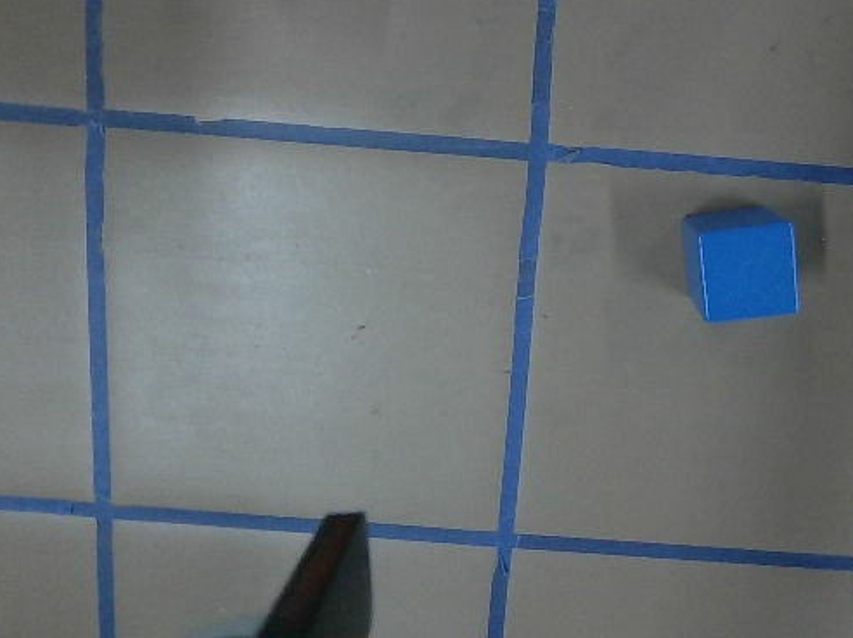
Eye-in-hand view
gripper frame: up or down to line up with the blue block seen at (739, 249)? Up
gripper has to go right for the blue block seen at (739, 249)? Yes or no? Yes
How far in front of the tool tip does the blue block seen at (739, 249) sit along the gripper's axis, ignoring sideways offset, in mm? 251mm
